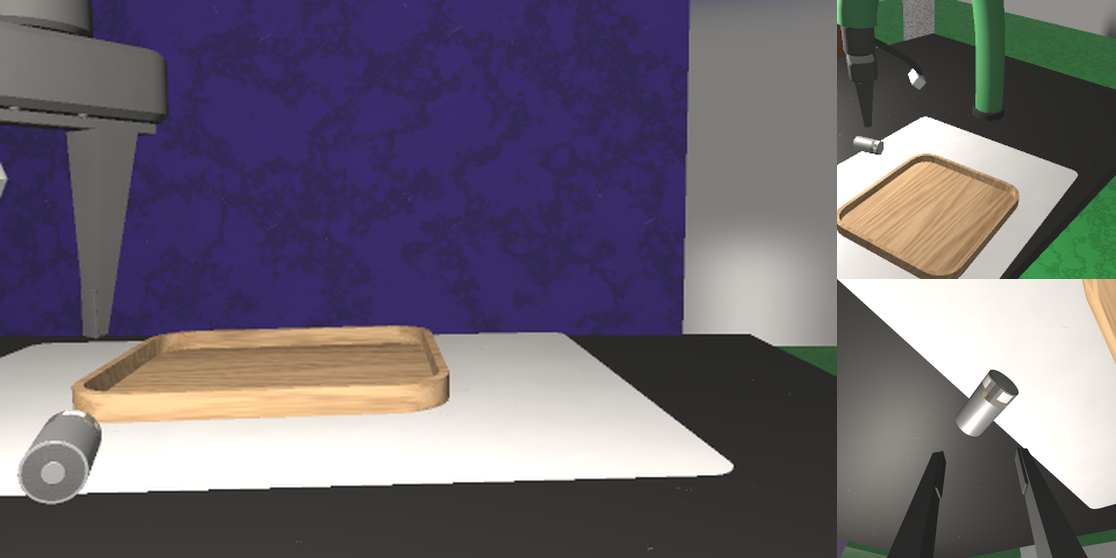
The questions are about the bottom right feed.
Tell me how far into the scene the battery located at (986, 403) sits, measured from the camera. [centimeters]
15.8 cm
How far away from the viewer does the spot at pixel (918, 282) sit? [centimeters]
12.8 cm
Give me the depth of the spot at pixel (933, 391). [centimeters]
18.7 cm
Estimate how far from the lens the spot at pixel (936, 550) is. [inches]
22.2 in
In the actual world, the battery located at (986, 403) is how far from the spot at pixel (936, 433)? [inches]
3.8 in
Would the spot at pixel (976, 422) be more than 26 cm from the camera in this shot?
no
